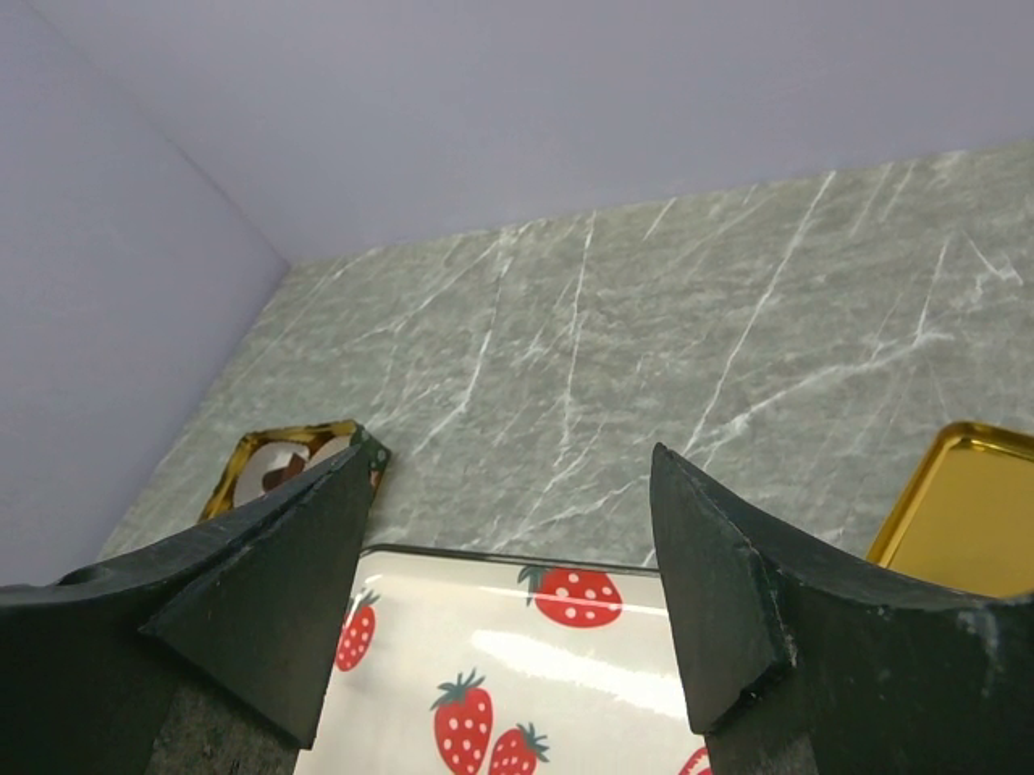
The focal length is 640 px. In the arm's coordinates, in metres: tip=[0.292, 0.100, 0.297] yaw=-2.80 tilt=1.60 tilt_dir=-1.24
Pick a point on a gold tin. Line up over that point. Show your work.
Gold tin: pixel (957, 532)
Going straight down, the gripper lands at: (772, 734)
Gap right in the image ≈ 0.123 m
Gap up in the image ≈ 0.089 m
Image right, in the arm's axes = (cos(yaw), sin(yaw)) = (cos(-2.80), sin(-2.80)) = (-0.942, -0.335)
Image up, in the arm's axes = (-sin(yaw), cos(yaw)) = (0.335, -0.942)
Move = gap right × image right + gap up × image up = 0.123 × (-0.942, -0.335) + 0.089 × (0.335, -0.942) = (-0.086, -0.125) m
Target = tip + move = (0.292, 0.100) + (-0.086, -0.125) = (0.206, -0.025) m
Length of the move = √((-0.086)² + (-0.125)²) = 0.152 m
Lined up before the move (within 0.02 m)? 0.152 ≥ 0.02, so no
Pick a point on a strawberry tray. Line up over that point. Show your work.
Strawberry tray: pixel (493, 666)
Going straight down, the gripper lands at: (772, 734)
Gap right in the image ≈ -0.173 m
Gap up in the image ≈ 0.058 m
Image right, in the arm's axes = (cos(yaw), sin(yaw)) = (cos(-2.80), sin(-2.80)) = (-0.942, -0.335)
Image up, in the arm's axes = (-sin(yaw), cos(yaw)) = (0.335, -0.942)
Move = gap right × image right + gap up × image up = -0.173 × (-0.942, -0.335) + 0.058 × (0.335, -0.942) = (0.182, 0.003) m
Target = tip + move = (0.292, 0.100) + (0.182, 0.003) = (0.474, 0.103) m
Length of the move = √(0.182² + 0.003²) = 0.182 m
Lined up before the move (within 0.02 m)? 0.182 ≥ 0.02, so no
